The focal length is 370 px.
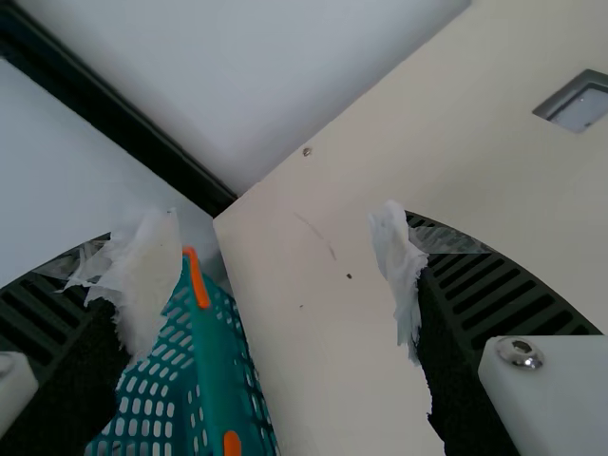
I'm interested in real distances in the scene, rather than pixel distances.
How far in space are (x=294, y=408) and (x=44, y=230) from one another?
438mm

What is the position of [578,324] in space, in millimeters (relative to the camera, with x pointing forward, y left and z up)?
(74, -55, -21)

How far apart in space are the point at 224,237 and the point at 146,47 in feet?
0.83

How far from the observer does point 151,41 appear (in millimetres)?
432

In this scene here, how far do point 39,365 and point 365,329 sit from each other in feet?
0.96

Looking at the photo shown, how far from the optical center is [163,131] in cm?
49.2

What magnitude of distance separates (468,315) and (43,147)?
53.6cm

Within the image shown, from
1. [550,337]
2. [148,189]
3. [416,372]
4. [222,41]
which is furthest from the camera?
[148,189]

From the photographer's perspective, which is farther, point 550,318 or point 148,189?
point 148,189

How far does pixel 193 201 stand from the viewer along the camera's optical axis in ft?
1.73

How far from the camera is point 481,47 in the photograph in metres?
0.44

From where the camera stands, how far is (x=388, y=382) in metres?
0.30

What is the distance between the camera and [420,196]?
0.38 m

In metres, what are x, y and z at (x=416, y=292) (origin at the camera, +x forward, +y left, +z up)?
(0.098, -0.030, -0.019)

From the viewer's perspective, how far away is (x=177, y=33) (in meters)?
0.44

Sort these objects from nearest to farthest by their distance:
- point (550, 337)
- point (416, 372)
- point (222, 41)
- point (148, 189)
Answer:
point (550, 337) → point (416, 372) → point (222, 41) → point (148, 189)

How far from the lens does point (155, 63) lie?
0.45 metres

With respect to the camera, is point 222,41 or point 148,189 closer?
point 222,41

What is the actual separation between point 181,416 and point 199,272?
0.990ft

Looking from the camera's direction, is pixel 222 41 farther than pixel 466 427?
Yes

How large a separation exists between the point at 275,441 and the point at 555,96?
413mm

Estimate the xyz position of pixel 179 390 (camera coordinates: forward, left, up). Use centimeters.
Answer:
(58.4, 19.9, -26.9)

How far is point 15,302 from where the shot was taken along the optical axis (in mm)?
84
